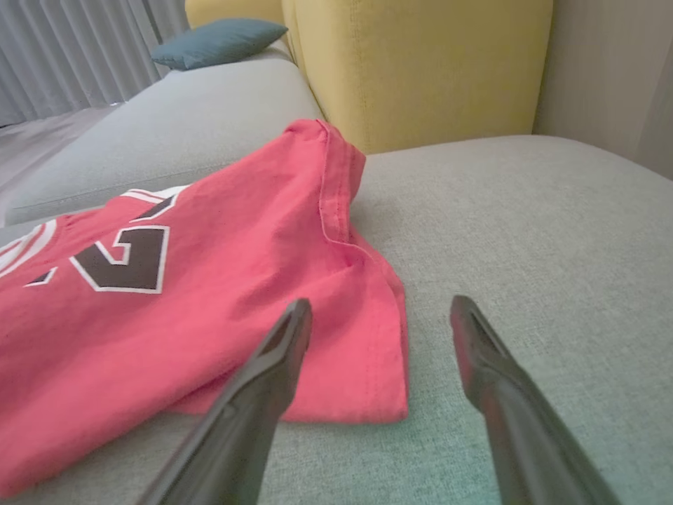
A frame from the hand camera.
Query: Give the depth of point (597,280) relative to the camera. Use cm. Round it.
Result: 19 centimeters
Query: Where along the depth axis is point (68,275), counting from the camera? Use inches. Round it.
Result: 8 inches
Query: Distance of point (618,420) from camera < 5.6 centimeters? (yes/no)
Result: No
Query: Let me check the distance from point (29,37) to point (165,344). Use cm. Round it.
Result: 413 centimeters
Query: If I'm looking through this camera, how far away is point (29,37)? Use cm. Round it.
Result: 304 centimeters
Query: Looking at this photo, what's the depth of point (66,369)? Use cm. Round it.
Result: 18 centimeters
